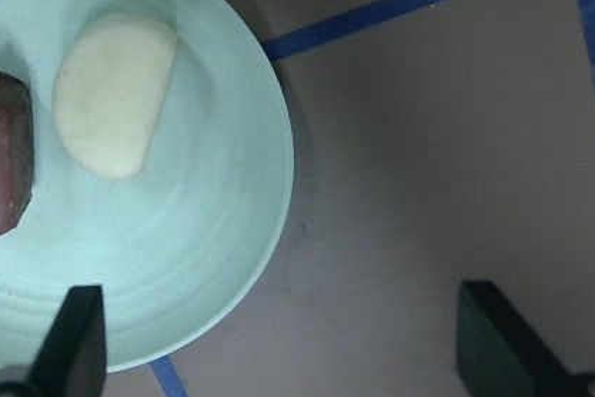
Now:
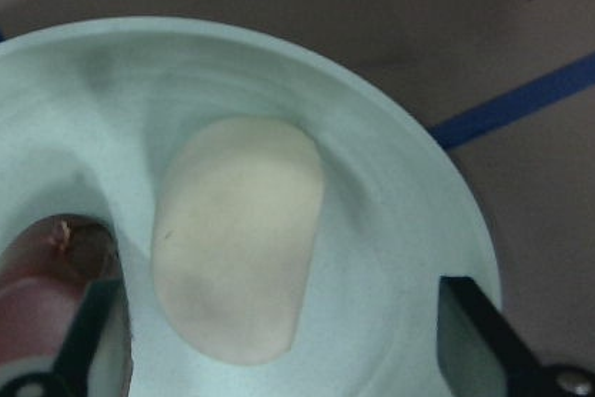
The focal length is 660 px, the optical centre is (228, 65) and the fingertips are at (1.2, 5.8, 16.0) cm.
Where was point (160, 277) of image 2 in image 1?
[57, 107]
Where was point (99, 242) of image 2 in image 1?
[18, 90]
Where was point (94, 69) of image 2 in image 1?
out of view
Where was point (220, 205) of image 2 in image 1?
[102, 55]
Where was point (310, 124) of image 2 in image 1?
[179, 27]
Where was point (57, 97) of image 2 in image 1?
out of view
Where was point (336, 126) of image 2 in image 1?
[196, 29]
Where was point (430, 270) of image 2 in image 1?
[254, 146]
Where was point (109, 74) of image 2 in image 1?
out of view
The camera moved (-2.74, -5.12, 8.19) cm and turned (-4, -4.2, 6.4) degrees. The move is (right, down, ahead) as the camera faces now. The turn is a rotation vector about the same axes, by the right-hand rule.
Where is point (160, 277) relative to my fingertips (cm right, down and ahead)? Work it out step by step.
Match in image 1: (57, 107)
Lens distortion: small
Without the rotation = (57, 107) rotated by (4, 4.2, -6.4) degrees = (111, 76)
Disparity in y = 76 - 277 = -201 px
Pixels from centre = 76 - 65 = 11 px
Depth = (focal length · move down - pixels from centre · move ahead) / disparity = (660 · (-5.12) - 11 · 8.19) / (-201) = (-3379.2 - 90.09) / (-201) = -3469.29 / (-201) = 17.3 cm
Right of the camera = (x - centre x) · depth / focal length = (160 - 228) · 17.3 / 660 = -1.8 cm
Down from the camera = (y - centre y) · depth / focal length = (277 - 65) · 17.3 / 660 = 5.6 cm
From the fingertips = (right, down, depth) - fingertips = (-1.8, 5.6, 17.3) - (1.2, 5.8, 16.0) = (-3.0, -0.2, 1.3) cm
Is that point where the fingertips would close? maybe
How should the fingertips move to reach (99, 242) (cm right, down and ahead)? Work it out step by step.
Match in image 1: (18, 90)
Lens distortion: small
Without the rotation = (18, 90) rotated by (4, 4.2, -6.4) degrees = (72, 64)
Disparity in y = 64 - 242 = -178 px
Pixels from centre = 64 - 65 = -1 px
Depth = (focal length · move down - pixels from centre · move ahead) / disparity = (660 · (-5.12) - (-1) · 8.19) / (-178) = (-3379.2 - (-8.19)) / (-178) = -3371.01 / (-178) = 18.9 cm
Right of the camera = (x - centre x) · depth / focal length = (99 - 228) · 18.9 / 660 = -3.7 cm
Down from the camera = (y - centre y) · depth / focal length = (242 - 65) · 18.9 / 660 = 5.1 cm
From the fingertips = (right, down, depth) - fingertips = (-3.7, 5.1, 18.9) - (1.2, 5.8, 16.0) = (-4.9, -0.7, 2.9) cm
Is that point where the fingertips would close? no
